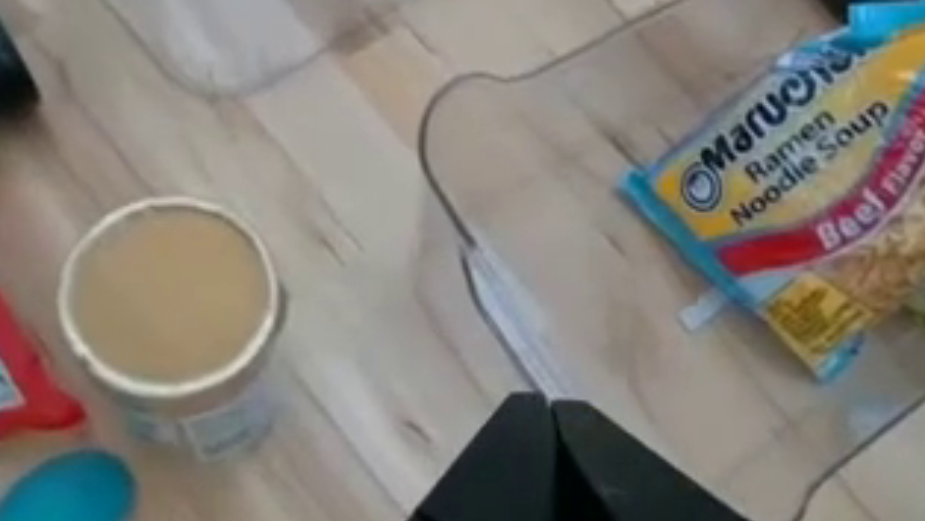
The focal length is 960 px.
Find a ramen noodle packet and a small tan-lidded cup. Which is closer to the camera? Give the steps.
Ramen noodle packet: at (891, 154), depth ≈ 34.4 cm
Small tan-lidded cup: at (163, 284), depth ≈ 26.0 cm
Compare the depths: 26.0 < 34.4
Closer: small tan-lidded cup
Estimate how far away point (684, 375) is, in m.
0.400
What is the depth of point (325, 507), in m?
0.355
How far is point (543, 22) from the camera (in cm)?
45.2
